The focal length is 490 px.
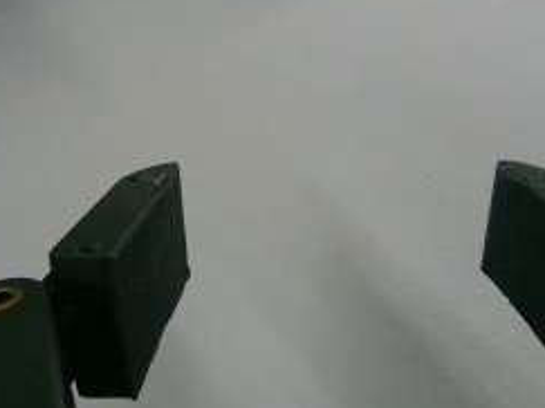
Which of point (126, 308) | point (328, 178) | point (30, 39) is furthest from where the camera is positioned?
point (30, 39)

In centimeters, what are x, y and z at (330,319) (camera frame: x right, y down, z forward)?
(1.8, 3.6, 15.0)

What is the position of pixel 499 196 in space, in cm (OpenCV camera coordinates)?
(4.6, -0.2, 9.7)

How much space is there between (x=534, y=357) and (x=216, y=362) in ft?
0.303

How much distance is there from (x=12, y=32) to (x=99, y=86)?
0.078 m

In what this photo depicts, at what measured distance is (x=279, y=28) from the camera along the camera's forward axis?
231mm

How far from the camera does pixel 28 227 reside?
193mm

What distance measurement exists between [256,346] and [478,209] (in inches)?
3.38

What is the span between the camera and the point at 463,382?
0.434 ft

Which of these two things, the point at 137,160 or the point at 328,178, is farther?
the point at 137,160

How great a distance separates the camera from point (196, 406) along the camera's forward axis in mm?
144

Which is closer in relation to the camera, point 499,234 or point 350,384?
point 499,234

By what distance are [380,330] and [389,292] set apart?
0.013 meters

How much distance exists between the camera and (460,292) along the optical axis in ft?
0.480

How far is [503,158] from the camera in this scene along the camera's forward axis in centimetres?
17.0

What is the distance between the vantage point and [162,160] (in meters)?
0.199

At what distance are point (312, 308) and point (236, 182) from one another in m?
0.059

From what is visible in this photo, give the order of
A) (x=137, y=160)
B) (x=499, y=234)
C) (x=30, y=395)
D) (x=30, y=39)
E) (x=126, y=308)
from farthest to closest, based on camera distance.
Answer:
(x=30, y=39) > (x=137, y=160) > (x=499, y=234) > (x=126, y=308) > (x=30, y=395)

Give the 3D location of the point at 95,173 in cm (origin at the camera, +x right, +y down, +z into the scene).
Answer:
(-7.1, -1.2, 20.1)

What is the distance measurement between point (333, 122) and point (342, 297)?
74 mm

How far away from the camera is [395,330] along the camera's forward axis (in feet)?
0.472

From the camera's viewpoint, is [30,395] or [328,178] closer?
[30,395]

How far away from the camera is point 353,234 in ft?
0.540
